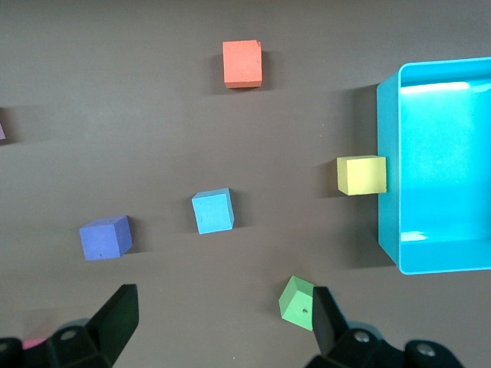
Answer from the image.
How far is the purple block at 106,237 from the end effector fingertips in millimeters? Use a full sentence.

The separation between the fingertips and the purple block at 106,237 measures 415 mm.

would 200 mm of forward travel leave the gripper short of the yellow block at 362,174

Yes

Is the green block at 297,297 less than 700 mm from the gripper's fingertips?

Yes

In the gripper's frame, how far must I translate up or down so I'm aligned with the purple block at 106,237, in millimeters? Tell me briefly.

Go 69 mm down.

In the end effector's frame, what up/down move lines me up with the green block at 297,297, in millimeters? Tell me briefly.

It's 177 mm down in the gripper's frame.

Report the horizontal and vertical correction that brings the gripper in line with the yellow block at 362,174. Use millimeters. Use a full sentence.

The sideways and vertical offset from the gripper's axis to the yellow block at 362,174 is 201 mm right and 40 mm up.

